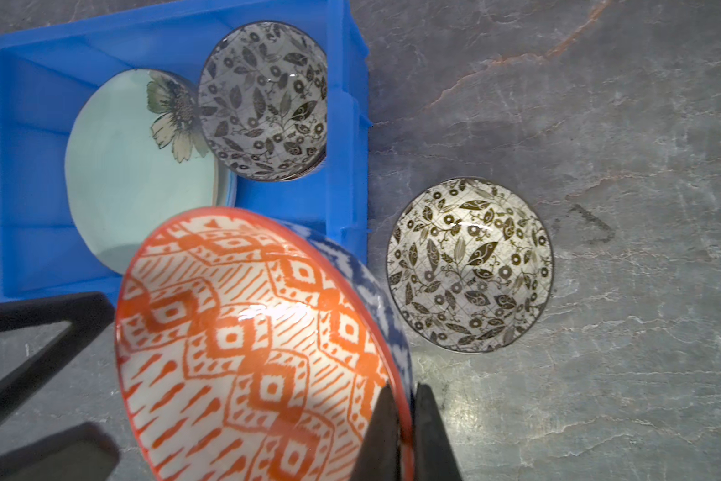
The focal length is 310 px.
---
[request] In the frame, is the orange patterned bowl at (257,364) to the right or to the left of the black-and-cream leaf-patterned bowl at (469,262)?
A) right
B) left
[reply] B
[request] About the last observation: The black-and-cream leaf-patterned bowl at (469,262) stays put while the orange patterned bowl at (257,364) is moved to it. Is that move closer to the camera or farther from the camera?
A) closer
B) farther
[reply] B
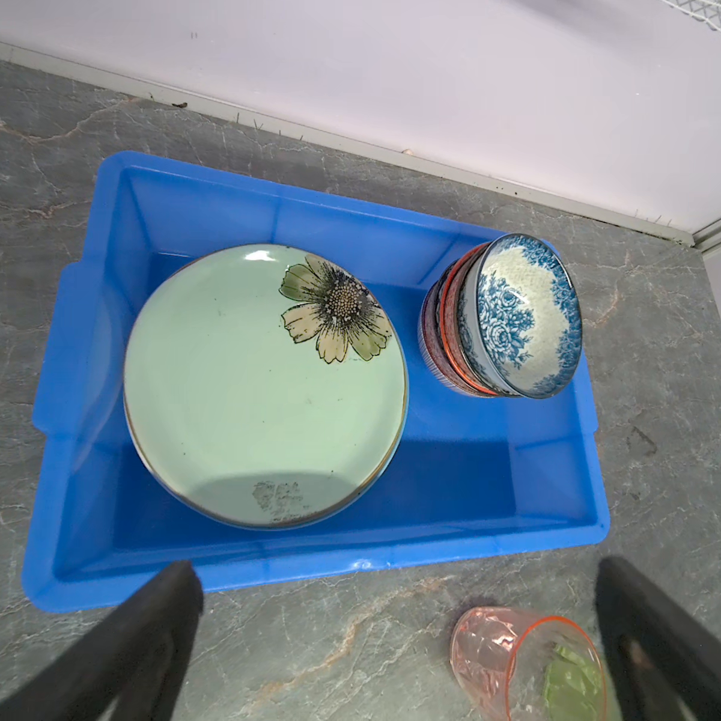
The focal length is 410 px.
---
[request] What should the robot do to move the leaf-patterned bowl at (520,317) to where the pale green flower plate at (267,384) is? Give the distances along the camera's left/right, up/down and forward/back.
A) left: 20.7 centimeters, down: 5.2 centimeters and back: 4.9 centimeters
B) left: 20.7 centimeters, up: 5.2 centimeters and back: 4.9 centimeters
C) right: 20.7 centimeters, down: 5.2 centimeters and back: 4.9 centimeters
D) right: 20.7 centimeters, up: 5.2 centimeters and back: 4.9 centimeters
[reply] A
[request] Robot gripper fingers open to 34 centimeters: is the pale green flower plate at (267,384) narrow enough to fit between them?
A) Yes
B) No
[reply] A
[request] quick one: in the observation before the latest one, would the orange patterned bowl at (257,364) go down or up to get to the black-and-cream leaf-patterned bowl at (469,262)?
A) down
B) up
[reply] B
